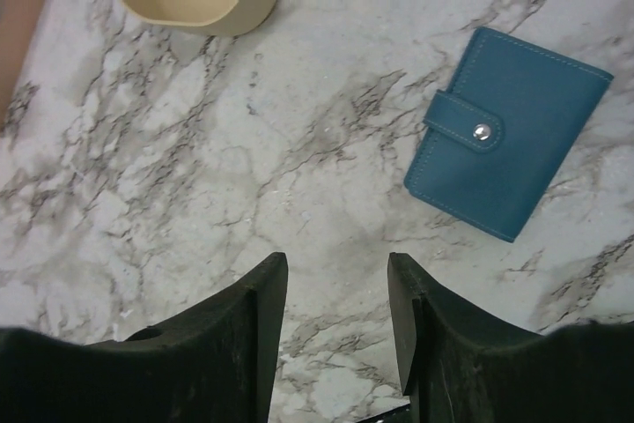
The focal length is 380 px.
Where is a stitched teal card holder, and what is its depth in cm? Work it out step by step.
Pixel: (510, 114)
Edge pixels: (448, 212), (546, 49)
Size in pixels = √((546 - 448)² + (212 - 49)²) = 190 px
Real size ≈ 10.3 cm
Depth = focal length × real size / size in pixels = 380 × 10.3 / 190 = 20.6 cm
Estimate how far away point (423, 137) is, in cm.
24.4
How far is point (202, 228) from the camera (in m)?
0.305
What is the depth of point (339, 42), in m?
0.244
